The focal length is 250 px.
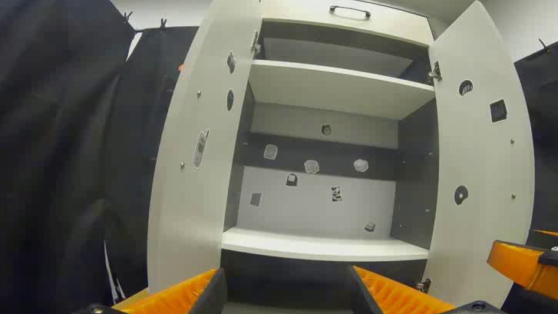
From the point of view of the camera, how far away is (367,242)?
633 millimetres

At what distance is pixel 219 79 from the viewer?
345 mm

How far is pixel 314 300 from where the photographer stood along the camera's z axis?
0.587 metres

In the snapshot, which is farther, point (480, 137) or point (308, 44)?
point (308, 44)

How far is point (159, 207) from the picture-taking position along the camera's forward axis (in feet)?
0.728

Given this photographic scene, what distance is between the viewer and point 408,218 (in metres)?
0.612

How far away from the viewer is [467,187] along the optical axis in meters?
0.375

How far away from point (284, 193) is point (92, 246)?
865mm

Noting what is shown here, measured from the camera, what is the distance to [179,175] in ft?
0.851

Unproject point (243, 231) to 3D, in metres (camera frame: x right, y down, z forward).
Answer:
(-0.099, 0.234, 0.647)

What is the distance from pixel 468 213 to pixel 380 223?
39.2 cm

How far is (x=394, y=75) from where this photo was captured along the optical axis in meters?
0.739

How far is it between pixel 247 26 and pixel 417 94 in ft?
1.502

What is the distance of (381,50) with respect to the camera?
2.008 ft

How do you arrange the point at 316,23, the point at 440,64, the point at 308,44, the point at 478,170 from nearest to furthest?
the point at 478,170 → the point at 440,64 → the point at 316,23 → the point at 308,44

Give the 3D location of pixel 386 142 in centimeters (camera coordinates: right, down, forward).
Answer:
(35.9, -5.4, 76.3)

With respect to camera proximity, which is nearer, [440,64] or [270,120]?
[440,64]

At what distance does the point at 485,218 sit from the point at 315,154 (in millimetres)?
537

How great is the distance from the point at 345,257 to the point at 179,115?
1.450 ft

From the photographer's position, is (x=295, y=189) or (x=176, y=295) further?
(x=295, y=189)

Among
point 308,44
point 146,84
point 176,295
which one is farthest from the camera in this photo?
point 146,84

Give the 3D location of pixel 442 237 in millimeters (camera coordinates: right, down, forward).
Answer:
(353, 202, 421)

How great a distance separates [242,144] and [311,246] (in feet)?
1.190
